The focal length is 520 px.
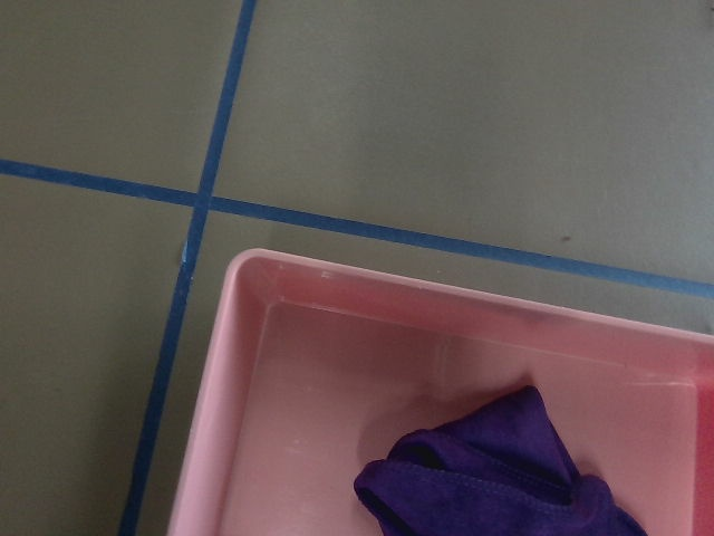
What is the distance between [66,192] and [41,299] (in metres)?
0.076

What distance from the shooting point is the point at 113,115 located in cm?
37.2

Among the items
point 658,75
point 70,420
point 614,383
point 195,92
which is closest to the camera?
point 70,420

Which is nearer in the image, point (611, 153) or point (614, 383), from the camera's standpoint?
point (614, 383)

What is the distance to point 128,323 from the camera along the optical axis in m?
0.344

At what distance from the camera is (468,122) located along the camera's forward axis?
0.392 meters

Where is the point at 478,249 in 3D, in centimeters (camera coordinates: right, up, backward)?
(8.6, 1.2, -37.2)

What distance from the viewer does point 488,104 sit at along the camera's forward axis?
0.396 meters

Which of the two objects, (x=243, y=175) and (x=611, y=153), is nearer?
(x=243, y=175)

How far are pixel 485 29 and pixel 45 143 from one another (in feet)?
1.118

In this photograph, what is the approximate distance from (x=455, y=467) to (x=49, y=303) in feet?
0.930

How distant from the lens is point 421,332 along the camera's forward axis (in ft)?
1.164

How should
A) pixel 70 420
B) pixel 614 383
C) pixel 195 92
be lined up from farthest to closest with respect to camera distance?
pixel 195 92, pixel 614 383, pixel 70 420

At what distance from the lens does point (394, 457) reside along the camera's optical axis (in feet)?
1.044

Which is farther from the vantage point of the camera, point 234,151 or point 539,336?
point 234,151

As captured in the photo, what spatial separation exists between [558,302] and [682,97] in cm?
20.1

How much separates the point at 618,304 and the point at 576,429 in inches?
3.73

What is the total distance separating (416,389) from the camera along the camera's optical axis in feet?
1.138

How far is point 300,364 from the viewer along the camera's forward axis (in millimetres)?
345

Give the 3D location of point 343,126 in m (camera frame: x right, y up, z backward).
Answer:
(-0.011, 0.104, -0.383)

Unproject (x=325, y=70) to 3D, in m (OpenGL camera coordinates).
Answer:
(-0.025, 0.148, -0.391)

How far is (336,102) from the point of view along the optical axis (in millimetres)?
387

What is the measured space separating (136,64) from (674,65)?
42.1cm
